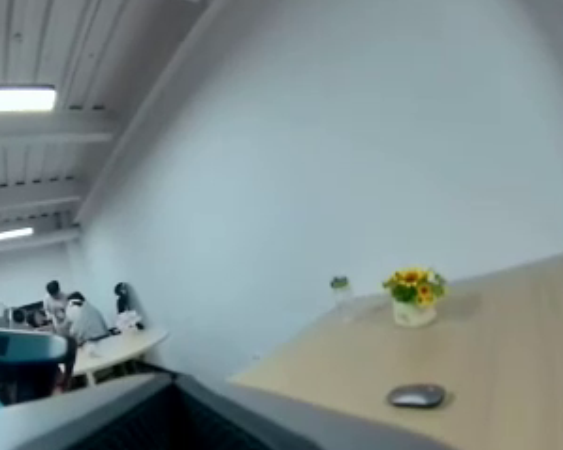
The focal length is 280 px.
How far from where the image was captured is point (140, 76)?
2.04 meters

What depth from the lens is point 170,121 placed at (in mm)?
2085

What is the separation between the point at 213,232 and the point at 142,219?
1067mm

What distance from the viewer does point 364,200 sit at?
1351 millimetres

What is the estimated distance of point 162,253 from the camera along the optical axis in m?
2.44

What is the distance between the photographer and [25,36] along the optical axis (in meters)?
1.21

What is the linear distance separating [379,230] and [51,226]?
4.79 m

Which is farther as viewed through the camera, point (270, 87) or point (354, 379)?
point (270, 87)

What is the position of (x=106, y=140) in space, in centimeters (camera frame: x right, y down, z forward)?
(-177.0, -94.6, 254.0)

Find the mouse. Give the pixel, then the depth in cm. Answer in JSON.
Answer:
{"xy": [418, 398], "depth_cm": 47.6}

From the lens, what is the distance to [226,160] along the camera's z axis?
5.947ft

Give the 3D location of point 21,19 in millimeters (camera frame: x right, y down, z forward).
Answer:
(-1504, -1418, 1094)

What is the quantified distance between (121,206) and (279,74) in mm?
2312

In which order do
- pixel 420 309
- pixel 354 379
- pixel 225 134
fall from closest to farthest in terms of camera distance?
pixel 354 379, pixel 420 309, pixel 225 134

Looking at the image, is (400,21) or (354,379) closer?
(354,379)

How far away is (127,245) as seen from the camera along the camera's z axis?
9.459ft

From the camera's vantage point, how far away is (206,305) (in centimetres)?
215.6

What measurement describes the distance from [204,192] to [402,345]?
1610 millimetres
